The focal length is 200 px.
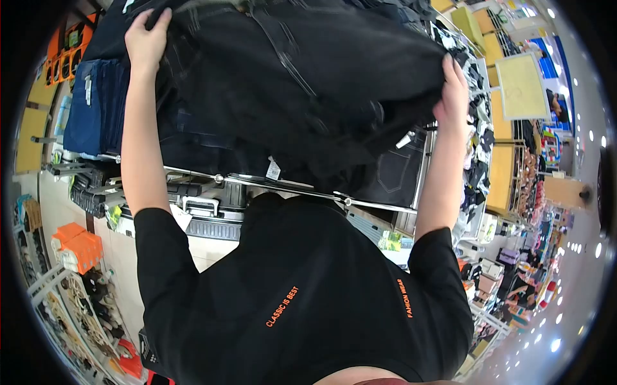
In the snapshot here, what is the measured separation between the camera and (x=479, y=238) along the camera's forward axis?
144.9 cm

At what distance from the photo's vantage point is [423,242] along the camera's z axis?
1.117ft

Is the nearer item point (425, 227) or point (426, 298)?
point (426, 298)

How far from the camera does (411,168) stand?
2.348 ft

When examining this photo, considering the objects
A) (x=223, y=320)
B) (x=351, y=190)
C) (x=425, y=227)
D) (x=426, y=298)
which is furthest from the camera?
(x=351, y=190)

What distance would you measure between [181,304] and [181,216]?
25.63 inches

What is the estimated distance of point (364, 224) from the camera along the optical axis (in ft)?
3.800

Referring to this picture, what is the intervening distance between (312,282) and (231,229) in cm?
64.1

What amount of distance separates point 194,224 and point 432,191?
0.835 metres

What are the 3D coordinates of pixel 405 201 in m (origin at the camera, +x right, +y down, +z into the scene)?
(0.377, 0.039, 0.747)

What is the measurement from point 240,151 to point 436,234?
1.730ft

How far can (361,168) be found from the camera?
660 millimetres

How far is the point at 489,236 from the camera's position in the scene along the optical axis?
58.31 inches

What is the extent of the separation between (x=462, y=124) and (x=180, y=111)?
674mm

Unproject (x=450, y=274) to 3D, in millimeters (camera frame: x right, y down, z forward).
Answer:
(227, 135, 248)

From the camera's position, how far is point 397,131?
39.0 centimetres

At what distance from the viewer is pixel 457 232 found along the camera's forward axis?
864 mm

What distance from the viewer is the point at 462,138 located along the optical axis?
0.261 metres

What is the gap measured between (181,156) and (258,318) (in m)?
0.514

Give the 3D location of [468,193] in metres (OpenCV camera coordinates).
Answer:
(0.851, 0.005, 0.840)

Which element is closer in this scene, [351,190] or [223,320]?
[223,320]

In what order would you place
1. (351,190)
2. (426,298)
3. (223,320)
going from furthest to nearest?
(351,190) > (426,298) > (223,320)

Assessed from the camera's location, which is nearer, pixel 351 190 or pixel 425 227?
pixel 425 227
